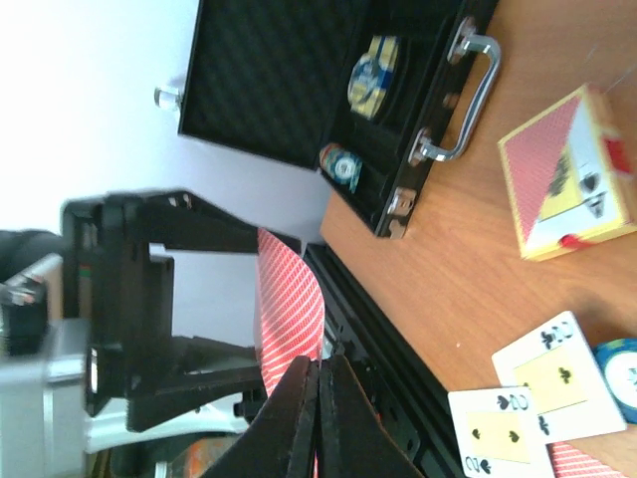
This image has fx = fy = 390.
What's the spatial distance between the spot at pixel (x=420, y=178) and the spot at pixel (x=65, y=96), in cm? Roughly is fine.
46cm.

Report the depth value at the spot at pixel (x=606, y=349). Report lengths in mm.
204mm.

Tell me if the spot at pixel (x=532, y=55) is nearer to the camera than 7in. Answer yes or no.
No.

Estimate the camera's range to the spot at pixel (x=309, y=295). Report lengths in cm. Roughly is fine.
13cm.

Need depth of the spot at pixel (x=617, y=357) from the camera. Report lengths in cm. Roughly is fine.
20cm.

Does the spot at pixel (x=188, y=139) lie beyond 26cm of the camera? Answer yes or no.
Yes.

